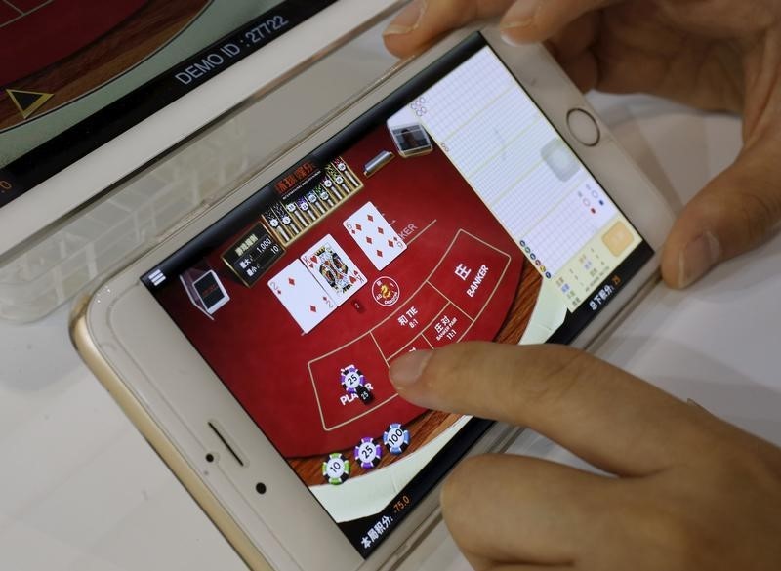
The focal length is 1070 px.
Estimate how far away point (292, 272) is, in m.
0.243
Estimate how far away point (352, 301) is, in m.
0.248
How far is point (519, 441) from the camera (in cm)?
26.1
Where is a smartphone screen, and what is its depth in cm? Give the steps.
Location: (395, 280)
Opposite edges: (255, 421), (552, 128)
Span in pixels = √((552 - 255)² + (421 - 128)²) = 417 px
Real span ≈ 9.8 cm
Depth = focal length · real span / span in pixels = 1070 · 9.8 / 417 = 25.1 cm
